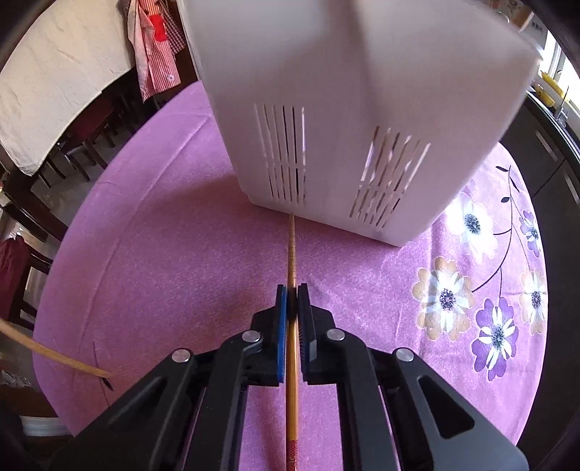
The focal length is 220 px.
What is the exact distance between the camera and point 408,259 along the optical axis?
150 millimetres

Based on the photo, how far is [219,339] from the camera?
5.24 inches

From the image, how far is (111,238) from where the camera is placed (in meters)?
0.174

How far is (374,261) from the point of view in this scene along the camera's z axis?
0.496 feet

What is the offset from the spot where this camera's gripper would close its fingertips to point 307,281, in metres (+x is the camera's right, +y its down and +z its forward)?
(0.012, -0.008, 0.019)

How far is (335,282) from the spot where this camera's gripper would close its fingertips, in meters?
0.036

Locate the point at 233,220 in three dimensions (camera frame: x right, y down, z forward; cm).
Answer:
(-4.3, -1.5, 17.3)

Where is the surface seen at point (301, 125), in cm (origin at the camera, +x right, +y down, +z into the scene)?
(0.6, -5.0, 8.9)

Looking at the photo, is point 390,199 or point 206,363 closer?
point 206,363

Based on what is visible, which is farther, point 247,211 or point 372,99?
point 247,211

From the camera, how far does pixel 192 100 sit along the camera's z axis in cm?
28.1

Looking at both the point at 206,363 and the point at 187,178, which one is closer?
the point at 206,363

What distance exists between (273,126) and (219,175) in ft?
0.381

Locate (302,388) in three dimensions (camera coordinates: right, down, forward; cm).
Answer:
(0.9, 9.3, 11.7)

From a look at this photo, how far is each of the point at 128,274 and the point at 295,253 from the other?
0.146 m

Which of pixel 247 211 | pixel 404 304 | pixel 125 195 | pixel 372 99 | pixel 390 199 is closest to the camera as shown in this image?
pixel 372 99

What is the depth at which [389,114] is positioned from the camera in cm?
6.8

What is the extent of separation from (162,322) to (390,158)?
0.580 feet

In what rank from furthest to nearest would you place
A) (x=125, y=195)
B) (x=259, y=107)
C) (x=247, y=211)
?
1. (x=125, y=195)
2. (x=247, y=211)
3. (x=259, y=107)

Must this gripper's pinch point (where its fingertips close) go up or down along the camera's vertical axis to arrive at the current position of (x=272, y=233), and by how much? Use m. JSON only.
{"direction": "up", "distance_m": 0.040}

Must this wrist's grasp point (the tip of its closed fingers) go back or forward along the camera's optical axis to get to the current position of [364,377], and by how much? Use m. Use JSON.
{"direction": "back", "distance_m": 0.072}

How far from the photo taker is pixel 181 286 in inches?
5.93

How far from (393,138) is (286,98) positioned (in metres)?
0.046

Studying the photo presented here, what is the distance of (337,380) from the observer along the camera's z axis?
0.222 ft

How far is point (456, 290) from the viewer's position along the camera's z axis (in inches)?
5.32

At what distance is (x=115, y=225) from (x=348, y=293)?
22.9 centimetres

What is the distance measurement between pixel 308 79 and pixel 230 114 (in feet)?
0.153
